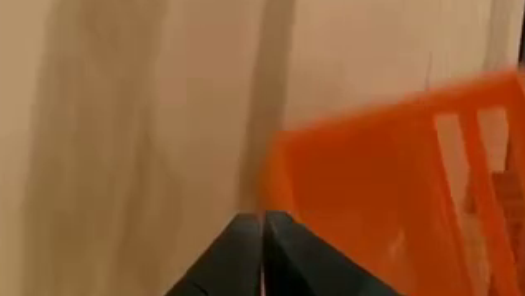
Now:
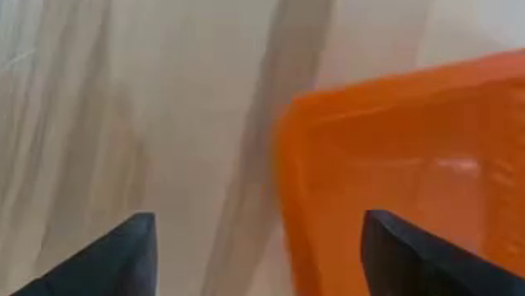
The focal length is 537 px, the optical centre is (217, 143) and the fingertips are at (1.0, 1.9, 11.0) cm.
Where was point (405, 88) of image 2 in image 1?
[337, 129]
